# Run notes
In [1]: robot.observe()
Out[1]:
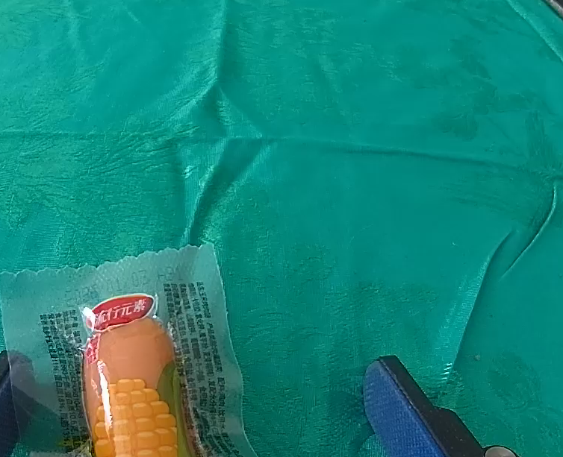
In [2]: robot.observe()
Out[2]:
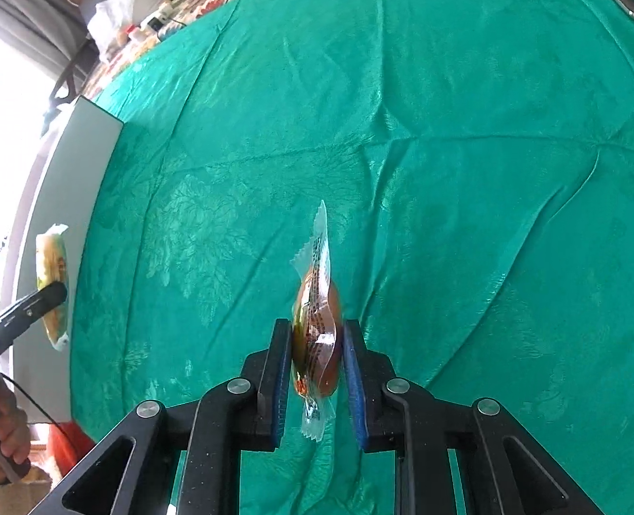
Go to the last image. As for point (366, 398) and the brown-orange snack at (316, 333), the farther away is the brown-orange snack at (316, 333).
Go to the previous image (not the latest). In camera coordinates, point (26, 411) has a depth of 3.7 inches.
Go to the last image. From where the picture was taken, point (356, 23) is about 9.0 inches away.
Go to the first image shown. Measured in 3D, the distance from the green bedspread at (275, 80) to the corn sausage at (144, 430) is 6.4 inches.
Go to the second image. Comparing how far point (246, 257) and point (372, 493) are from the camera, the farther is point (246, 257).
